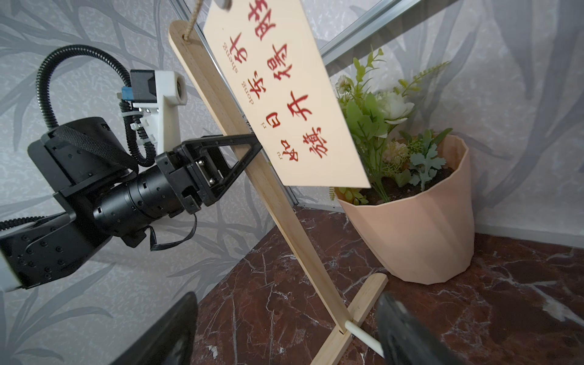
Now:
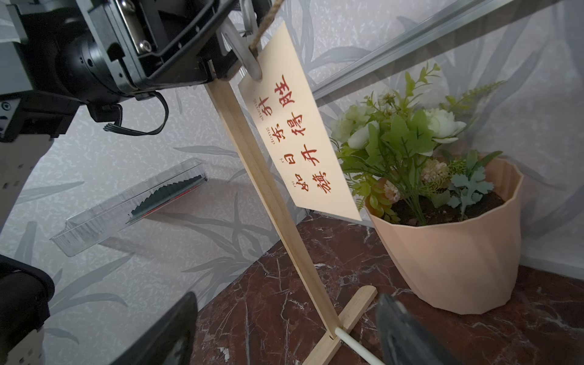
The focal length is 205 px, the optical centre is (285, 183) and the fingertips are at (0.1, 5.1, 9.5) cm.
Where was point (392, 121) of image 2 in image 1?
[347, 107]
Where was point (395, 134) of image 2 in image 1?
[352, 119]
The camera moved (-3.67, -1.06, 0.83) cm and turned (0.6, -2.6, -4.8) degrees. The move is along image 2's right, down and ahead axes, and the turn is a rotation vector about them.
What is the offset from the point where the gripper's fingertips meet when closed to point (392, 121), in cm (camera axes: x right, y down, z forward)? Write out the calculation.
Match in image 1: (347, 107)
Lens distortion: small
With the camera's turn undone = (347, 107) rotated by (-0.6, 2.6, 4.8) degrees = (363, 114)
Shift in x = 363 - 392 = -29 px
Pixels from centre = 363 - 285 = 78 px
Depth = (focal length × move right - pixels from centre × move ahead) / shift = (205 × (-3.67) - 78 × 0.83) / (-29) = (-752.35 - 64.74) / (-29) = -817.09 / (-29) = 28.2 cm
Right of the camera ≈ 14.7 cm
Down from the camera ≈ -8.0 cm
From the fingertips = (right, down, depth) - fingertips = (14.7, -8.0, 28.2) - (0.1, 5.1, 9.5) = (14.6, -13.1, 18.7) cm
Is that point where the fingertips would close? no
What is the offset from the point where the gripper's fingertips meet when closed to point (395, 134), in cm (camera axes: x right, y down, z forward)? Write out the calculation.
Match in image 1: (352, 119)
Lens distortion: small
With the camera's turn undone = (352, 119) rotated by (-0.6, 2.6, 4.8) degrees = (367, 127)
Shift in x = 367 - 395 = -28 px
Pixels from centre = 367 - 285 = 82 px
Depth = (focal length × move right - pixels from centre × move ahead) / shift = (205 × (-3.67) - 82 × 0.83) / (-28) = (-752.35 - 68.06) / (-28) = -820.41 / (-28) = 29.3 cm
Right of the camera ≈ 15.8 cm
Down from the camera ≈ -6.6 cm
From the fingertips = (right, down, depth) - fingertips = (15.8, -6.6, 29.3) - (0.1, 5.1, 9.5) = (15.7, -11.7, 19.8) cm
Is that point where the fingertips would close? no
